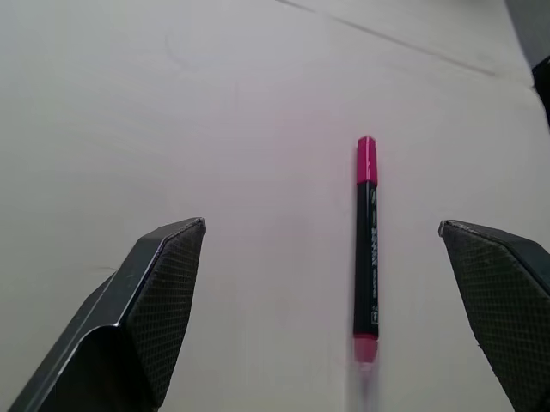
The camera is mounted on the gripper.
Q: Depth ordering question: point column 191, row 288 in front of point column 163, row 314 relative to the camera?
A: Nope.
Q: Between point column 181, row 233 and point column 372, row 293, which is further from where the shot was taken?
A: point column 372, row 293
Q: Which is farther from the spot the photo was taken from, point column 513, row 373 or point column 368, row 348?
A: point column 368, row 348
